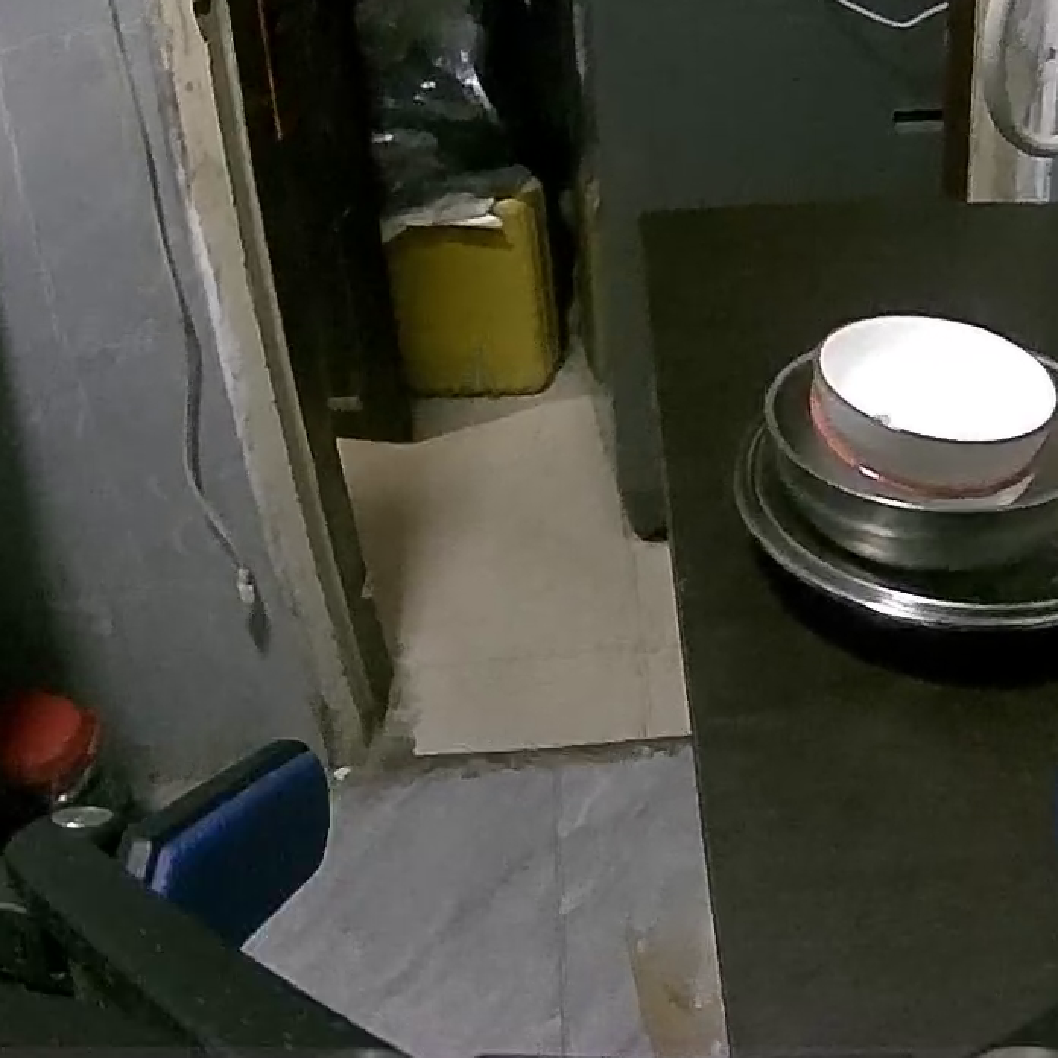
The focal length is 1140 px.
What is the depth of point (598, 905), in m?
1.142
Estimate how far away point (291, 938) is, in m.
1.088
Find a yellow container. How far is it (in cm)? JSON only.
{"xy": [473, 291], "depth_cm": 186.7}
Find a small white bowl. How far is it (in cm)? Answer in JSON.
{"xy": [921, 400], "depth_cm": 37.7}
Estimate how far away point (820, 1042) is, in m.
0.258
